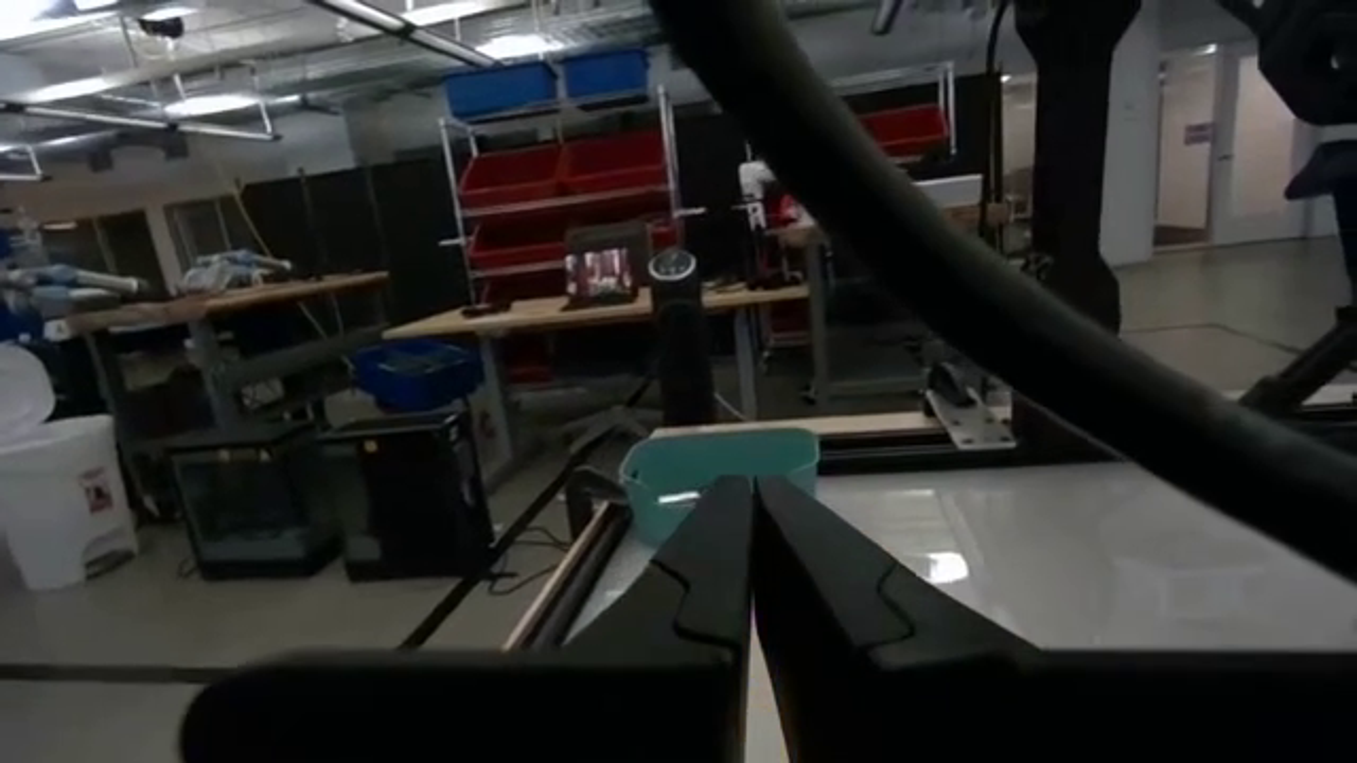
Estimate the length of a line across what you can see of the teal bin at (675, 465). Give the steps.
Real span ≈ 16.5 cm
Edge pixels: (630, 500), (817, 439)
Apparent span = sqrt((817 - 630)^2 + (500 - 439)^2) = 197 px
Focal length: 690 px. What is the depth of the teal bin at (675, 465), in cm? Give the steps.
Distance = focal length * real span / apparent span = 690 * 16.5 / 197 = 57.8 cm
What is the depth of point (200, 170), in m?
4.661
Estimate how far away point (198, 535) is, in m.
2.577
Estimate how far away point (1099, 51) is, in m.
0.500
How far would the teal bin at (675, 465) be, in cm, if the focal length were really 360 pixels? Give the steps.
Distance = focal length * real span / apparent span = 360 * 16.5 / 197 = 30.2 cm
